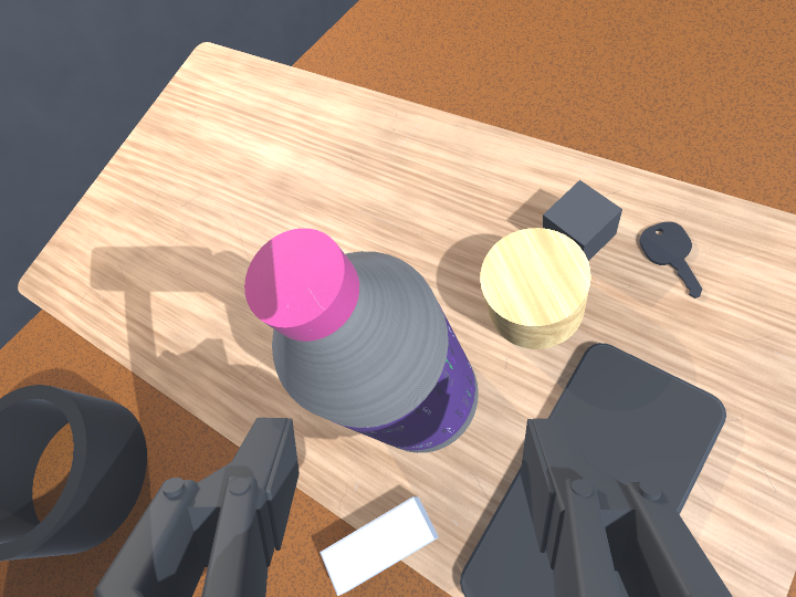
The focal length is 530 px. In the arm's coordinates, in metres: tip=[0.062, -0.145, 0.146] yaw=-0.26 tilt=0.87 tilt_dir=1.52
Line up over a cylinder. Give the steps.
Cylinder: at (535, 286)
Spot straight below the gripper: (471, 474)
Offset right in the image ≈ 0.039 m
Offset up in the image ≈ 0.086 m
Image right, in the arm's axes = (cos(yaw), sin(yaw)) = (cos(-0.26), sin(-0.26)) = (0.966, -0.257)
Image up, in the arm's axes = (-sin(yaw), cos(yaw)) = (0.257, 0.966)
Move = offset right × image right + offset up × image up = 0.039 × (0.966, -0.257) + 0.086 × (0.257, 0.966) = (0.060, 0.073) m
New position = tip + move = (0.062, -0.145) + (0.060, 0.073) = (0.122, -0.072) m
Length of the move = √(0.060² + 0.073²) = 0.094 m
Lined up before moving (within 0.02 m)? 0.094 ≥ 0.02, so no
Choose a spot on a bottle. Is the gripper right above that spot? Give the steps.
Bottle: at (362, 341)
Spot straight below the gripper: (471, 474)
Offset right in the image ≈ -0.015 m
Offset up in the image ≈ 0.031 m
Image right, in the arm's axes = (cos(yaw), sin(yaw)) = (cos(-0.26), sin(-0.26)) = (0.966, -0.257)
Image up, in the arm's axes = (-sin(yaw), cos(yaw)) = (0.257, 0.966)
Move = offset right × image right + offset up × image up = -0.015 × (0.966, -0.257) + 0.031 × (0.257, 0.966) = (-0.007, 0.034) m
New position = tip + move = (0.062, -0.145) + (-0.007, 0.034) = (0.055, -0.111) m
Length of the move = √((-0.007)² + 0.034²) = 0.035 m
Lined up (within 0.02 m)? 0.035 ≥ 0.02, so no
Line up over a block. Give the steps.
Block: at (378, 545)
Spot straight below the gripper: (471, 474)
Offset right in the image ≈ -0.045 m
Offset up in the image ≈ -0.033 m
Image right, in the arm's axes = (cos(yaw), sin(yaw)) = (cos(-0.26), sin(-0.26)) = (0.966, -0.257)
Image up, in the arm's axes = (-sin(yaw), cos(yaw)) = (0.257, 0.966)
Move = offset right × image right + offset up × image up = -0.045 × (0.966, -0.257) + (-0.033) × (0.257, 0.966) = (-0.052, -0.020) m
New position = tip + move = (0.062, -0.145) + (-0.052, -0.020) = (0.010, -0.165) m
Length of the move = √((-0.052)² + (-0.020)²) = 0.056 m
Lined up before moving (within 0.02 m)? 0.056 ≥ 0.02, so no
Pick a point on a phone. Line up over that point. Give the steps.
Phone: at (618, 438)
Spot straight below the gripper: (471, 474)
Offset right in the image ≈ 0.072 m
Offset up in the image ≈ 0.016 m
Image right, in the arm's axes = (cos(yaw), sin(yaw)) = (cos(-0.26), sin(-0.26)) = (0.966, -0.257)
Image up, in the arm's axes = (-sin(yaw), cos(yaw)) = (0.257, 0.966)
Move = offset right × image right + offset up × image up = 0.072 × (0.966, -0.257) + 0.016 × (0.257, 0.966) = (0.074, -0.003) m
New position = tip + move = (0.062, -0.145) + (0.074, -0.003) = (0.136, -0.148) m
Length of the move = √(0.074² + (-0.003)²) = 0.074 m
Lined up before moving (within 0.02 m)? 0.074 ≥ 0.02, so no
